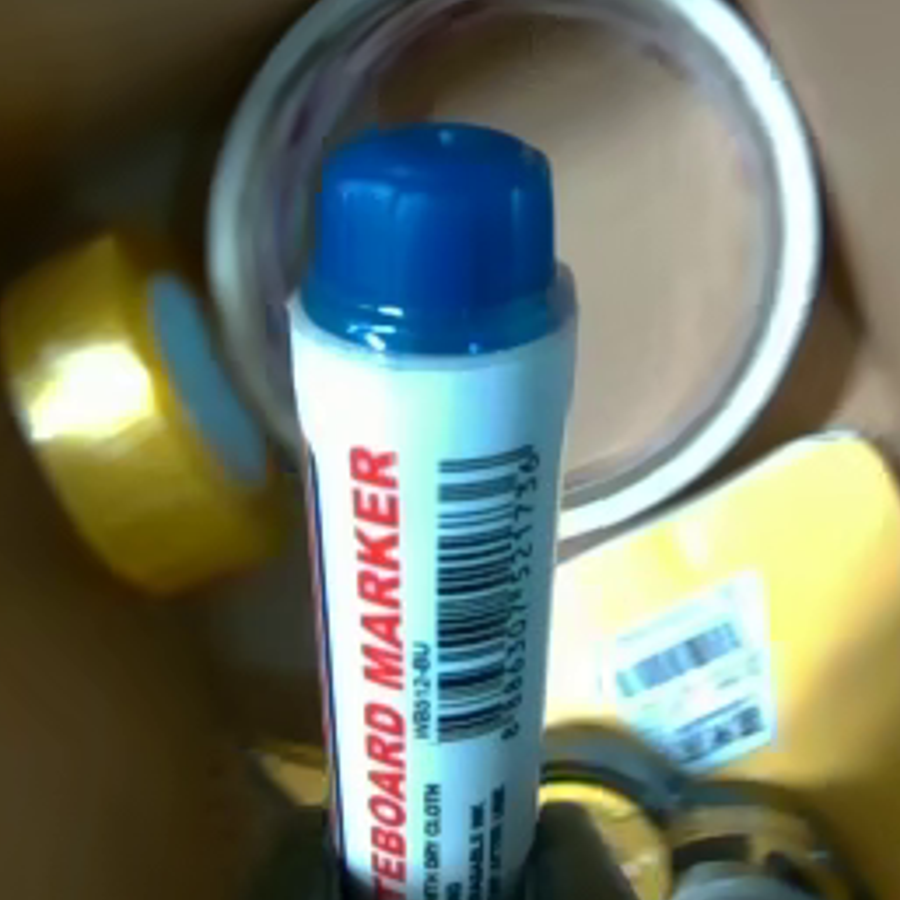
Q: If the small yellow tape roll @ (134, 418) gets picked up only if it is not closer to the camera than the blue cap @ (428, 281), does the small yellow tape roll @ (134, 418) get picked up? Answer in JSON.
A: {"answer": "yes"}
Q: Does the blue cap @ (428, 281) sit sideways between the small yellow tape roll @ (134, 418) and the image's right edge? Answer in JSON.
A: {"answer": "yes"}
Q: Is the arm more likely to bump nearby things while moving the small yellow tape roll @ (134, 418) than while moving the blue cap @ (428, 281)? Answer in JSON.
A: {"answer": "yes"}
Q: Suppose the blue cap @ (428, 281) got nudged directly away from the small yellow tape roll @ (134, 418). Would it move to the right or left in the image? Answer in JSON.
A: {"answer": "right"}
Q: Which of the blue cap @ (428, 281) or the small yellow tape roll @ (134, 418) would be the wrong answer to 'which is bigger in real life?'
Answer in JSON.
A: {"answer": "the blue cap"}
